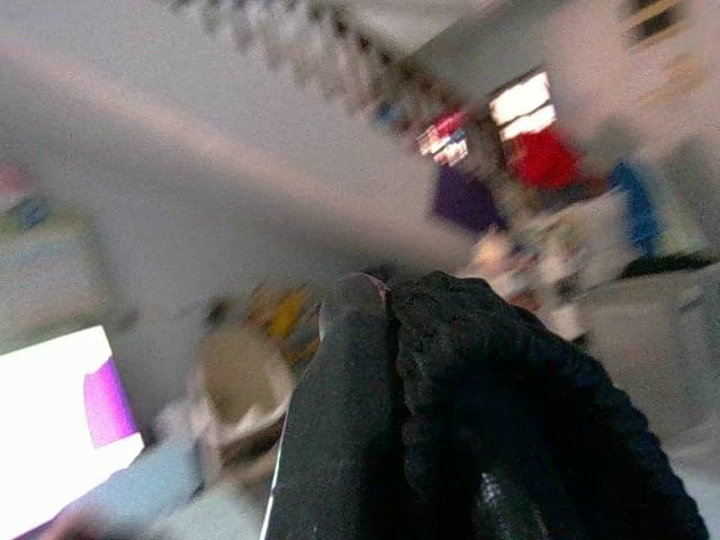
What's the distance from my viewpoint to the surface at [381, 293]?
3.1 inches

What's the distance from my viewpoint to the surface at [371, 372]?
2.5 inches

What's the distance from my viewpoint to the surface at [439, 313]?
2.6 inches

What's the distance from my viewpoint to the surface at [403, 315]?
2.7 inches

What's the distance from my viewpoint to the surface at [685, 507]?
2.5 inches

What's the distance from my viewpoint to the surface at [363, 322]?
2.8 inches

